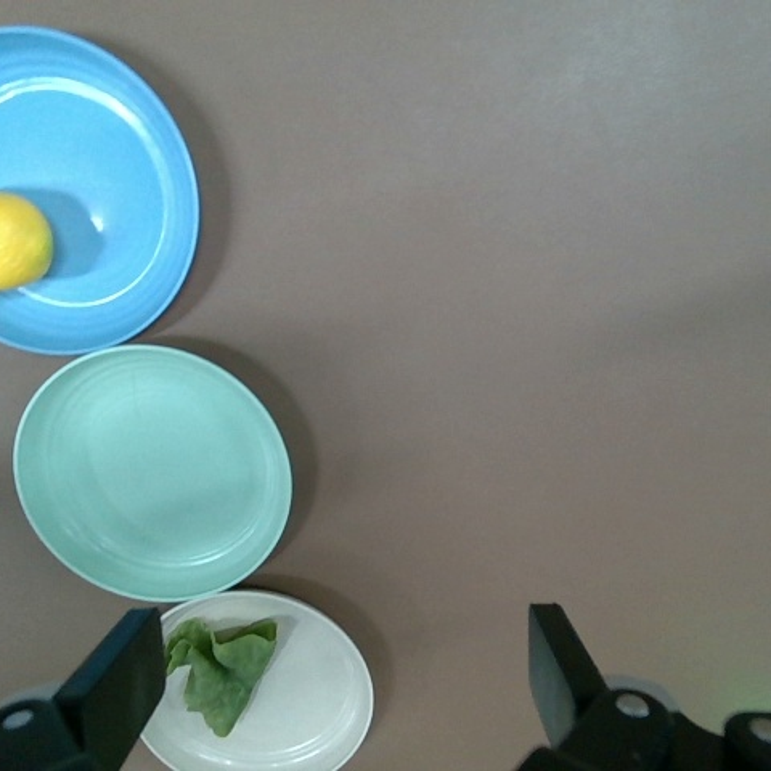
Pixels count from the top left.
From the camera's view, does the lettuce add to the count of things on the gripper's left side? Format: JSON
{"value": "yes"}
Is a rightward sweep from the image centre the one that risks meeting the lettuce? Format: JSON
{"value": "no"}
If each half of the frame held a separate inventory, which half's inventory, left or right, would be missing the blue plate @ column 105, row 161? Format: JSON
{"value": "right"}
